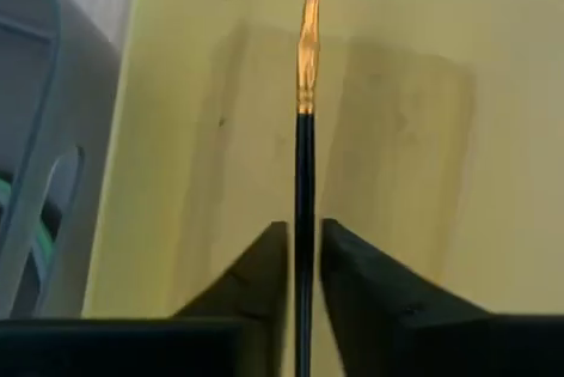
Distance from the claw tips to the yellow tray @ (x=501, y=162) is estimated at 10 cm.
